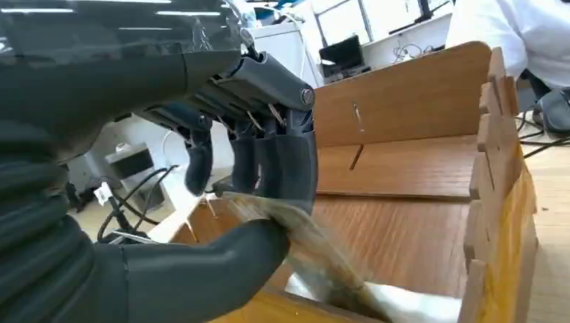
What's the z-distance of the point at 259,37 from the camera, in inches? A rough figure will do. approx. 17 in
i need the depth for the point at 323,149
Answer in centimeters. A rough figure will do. approx. 26 cm
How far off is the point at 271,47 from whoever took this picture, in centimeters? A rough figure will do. approx. 46 cm
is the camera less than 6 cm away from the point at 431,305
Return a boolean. false
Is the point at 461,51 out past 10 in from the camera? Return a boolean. false
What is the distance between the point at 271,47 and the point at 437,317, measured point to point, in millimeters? approx. 420 mm
